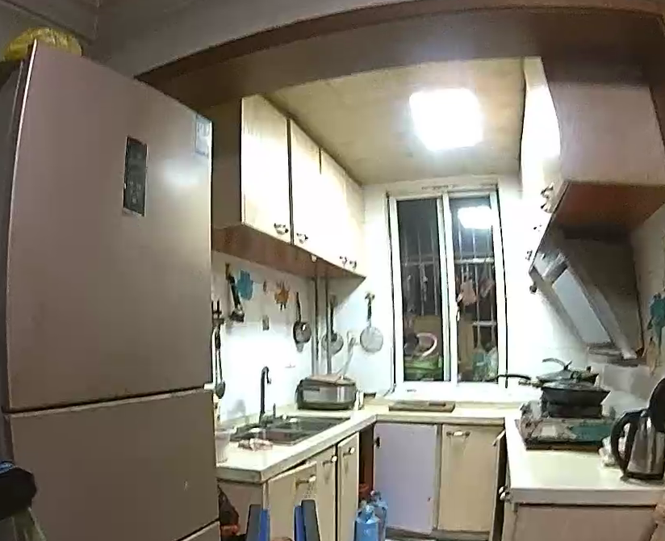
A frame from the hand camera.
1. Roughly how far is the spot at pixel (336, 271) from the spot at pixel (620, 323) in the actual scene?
Roughly 69.0 inches.
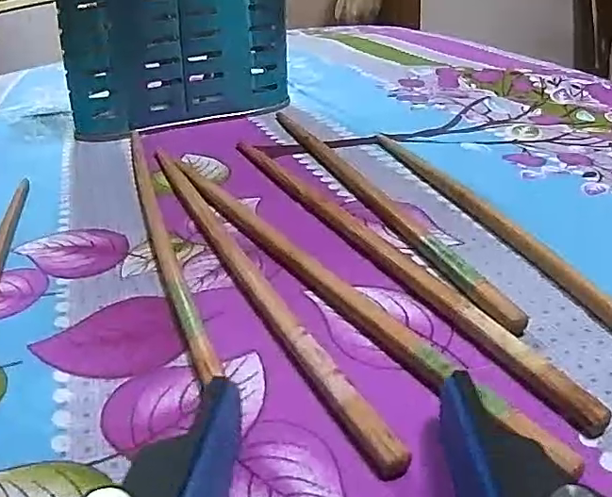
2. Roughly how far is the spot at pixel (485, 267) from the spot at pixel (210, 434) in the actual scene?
Roughly 4.6 inches.
